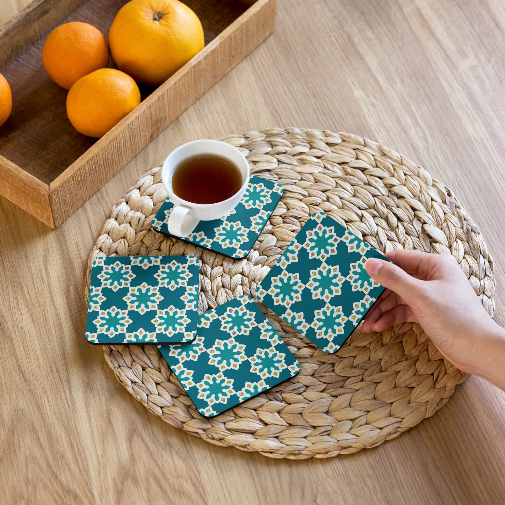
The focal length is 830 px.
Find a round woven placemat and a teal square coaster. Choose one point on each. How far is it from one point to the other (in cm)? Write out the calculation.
Round woven placemat: pixel (365, 361), depth ≈ 70.9 cm
Teal square coaster: pixel (322, 282), depth ≈ 71.9 cm
Offset in the image plane ≈ 7.6 cm
Depth offset = 71.9 − 70.9 = 1.0 cm
Total distance = √(offset in the image plane² + depth offset²) = √(7.6² + 1.0²) = 7.7 cm
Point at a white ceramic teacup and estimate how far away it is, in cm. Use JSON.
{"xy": [200, 210], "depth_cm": 70.8}
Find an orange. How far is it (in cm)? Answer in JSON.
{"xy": [101, 101], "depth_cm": 75.3}
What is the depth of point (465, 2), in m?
0.93
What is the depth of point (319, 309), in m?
0.71
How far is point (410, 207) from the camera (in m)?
0.77
